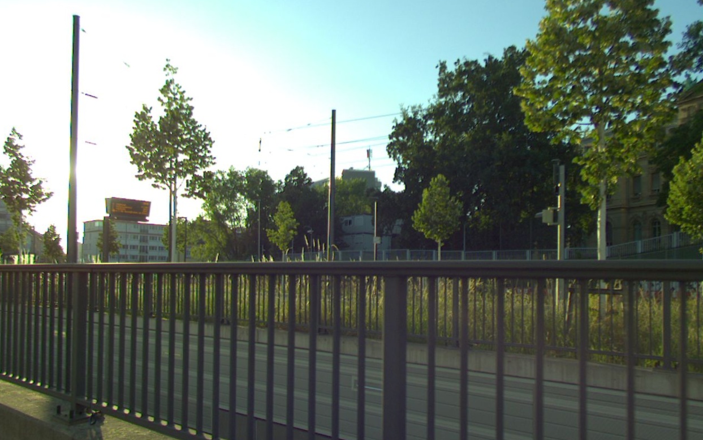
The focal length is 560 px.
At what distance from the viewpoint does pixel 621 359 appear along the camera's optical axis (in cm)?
708

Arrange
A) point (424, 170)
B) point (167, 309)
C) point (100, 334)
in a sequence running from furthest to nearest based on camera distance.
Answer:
point (424, 170)
point (100, 334)
point (167, 309)

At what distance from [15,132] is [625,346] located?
2170 centimetres

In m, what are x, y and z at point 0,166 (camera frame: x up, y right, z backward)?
(2.01, -13.52, -20.86)

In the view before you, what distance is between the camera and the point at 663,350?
753 centimetres

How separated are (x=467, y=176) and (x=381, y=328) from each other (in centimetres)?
4004

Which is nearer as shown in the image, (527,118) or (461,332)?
(461,332)

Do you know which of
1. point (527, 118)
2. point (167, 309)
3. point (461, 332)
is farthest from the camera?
point (167, 309)

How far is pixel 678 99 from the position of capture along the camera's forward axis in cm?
873

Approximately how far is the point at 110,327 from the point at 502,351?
8.90m

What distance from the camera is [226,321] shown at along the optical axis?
34.6 feet

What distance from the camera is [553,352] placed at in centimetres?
811

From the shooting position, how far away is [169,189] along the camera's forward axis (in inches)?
574

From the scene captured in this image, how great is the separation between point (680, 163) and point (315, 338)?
40963mm

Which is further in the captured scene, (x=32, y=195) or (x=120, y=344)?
(x=32, y=195)

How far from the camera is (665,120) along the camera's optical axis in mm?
8893

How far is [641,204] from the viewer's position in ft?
237

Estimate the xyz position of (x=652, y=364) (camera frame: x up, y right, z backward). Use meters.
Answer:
(-1.70, 3.61, -7.03)

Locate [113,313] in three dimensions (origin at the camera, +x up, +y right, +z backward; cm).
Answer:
(-224, -591, -1348)

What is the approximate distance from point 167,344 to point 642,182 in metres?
73.5

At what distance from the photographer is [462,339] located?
7678 mm

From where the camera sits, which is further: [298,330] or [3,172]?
[3,172]

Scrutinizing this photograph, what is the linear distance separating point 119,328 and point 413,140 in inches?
1681
